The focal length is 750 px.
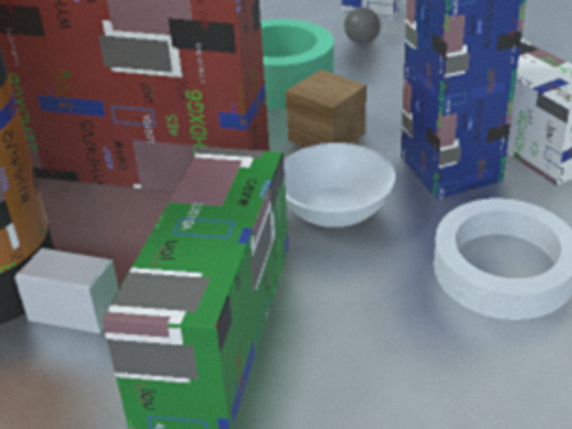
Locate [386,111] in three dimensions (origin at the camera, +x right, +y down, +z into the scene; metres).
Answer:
(0.098, -0.100, 0.729)

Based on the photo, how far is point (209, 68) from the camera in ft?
1.839

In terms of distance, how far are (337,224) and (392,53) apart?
0.330 meters

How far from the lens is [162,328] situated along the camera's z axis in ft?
1.333

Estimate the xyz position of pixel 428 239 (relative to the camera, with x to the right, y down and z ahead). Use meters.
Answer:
(0.108, 0.020, 0.574)

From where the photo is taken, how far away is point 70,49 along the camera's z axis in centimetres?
58.1

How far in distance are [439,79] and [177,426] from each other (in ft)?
0.969

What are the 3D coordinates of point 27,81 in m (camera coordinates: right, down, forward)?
(-0.196, -0.103, 0.609)

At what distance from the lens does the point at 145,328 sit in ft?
1.341

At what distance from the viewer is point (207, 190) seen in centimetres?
49.3

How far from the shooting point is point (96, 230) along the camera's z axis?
1.996 feet

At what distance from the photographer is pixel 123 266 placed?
574 mm

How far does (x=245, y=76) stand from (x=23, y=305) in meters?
0.214

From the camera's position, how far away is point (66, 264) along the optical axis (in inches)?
20.31

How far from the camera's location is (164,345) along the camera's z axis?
41.4 cm
